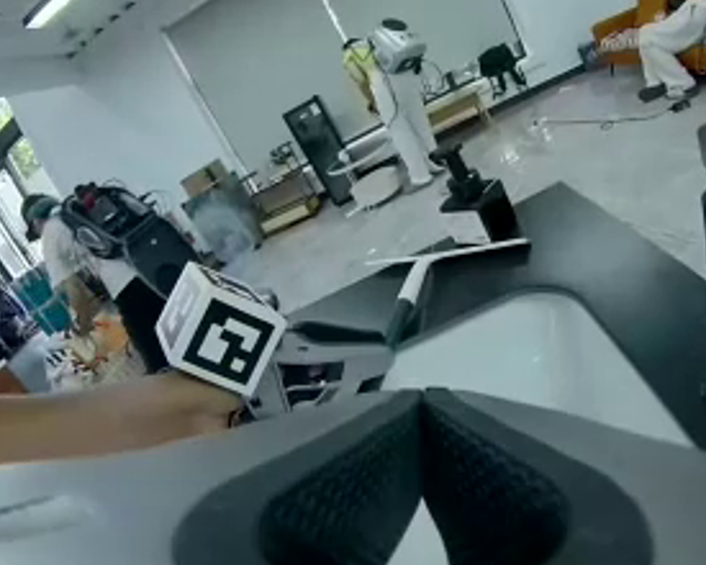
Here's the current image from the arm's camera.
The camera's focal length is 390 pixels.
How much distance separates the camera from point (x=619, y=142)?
76.0 inches.
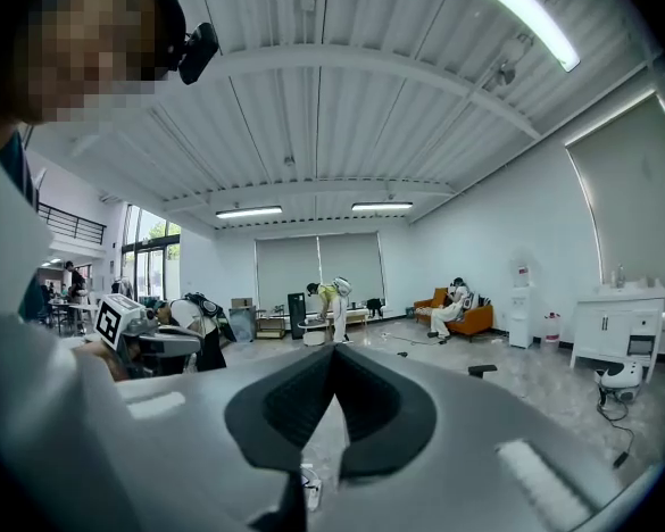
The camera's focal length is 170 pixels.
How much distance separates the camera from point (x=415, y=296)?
185.3 inches.
